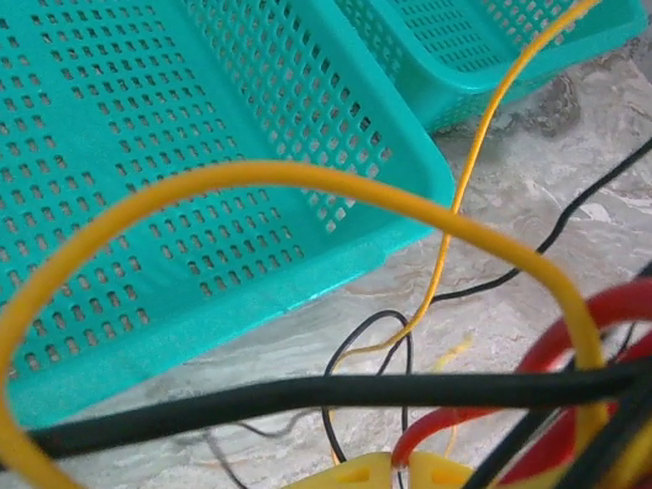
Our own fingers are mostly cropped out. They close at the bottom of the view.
The teal basket near (117, 95): nearer than 100 mm to the end effector's fingertips?
1: Yes
2: No
Answer:
2
